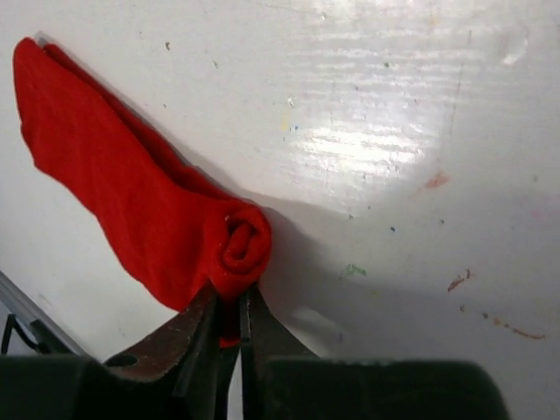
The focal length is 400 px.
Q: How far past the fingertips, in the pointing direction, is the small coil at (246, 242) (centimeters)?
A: ~1.0 centimeters
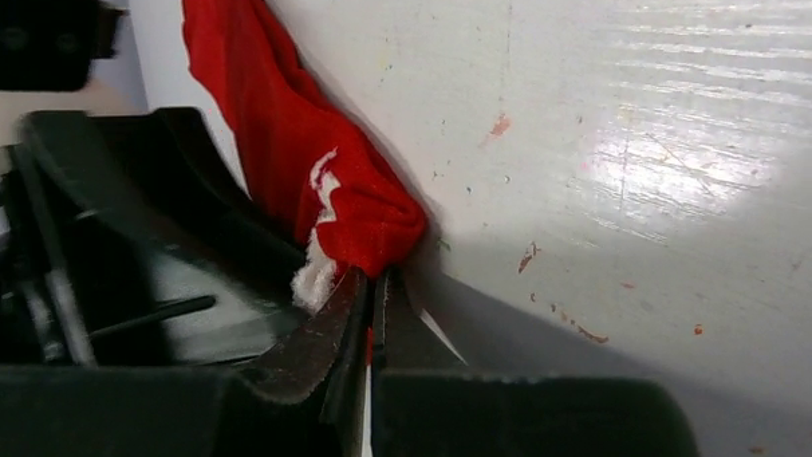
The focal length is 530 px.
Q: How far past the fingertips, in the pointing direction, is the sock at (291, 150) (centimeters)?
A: ~4.9 centimeters
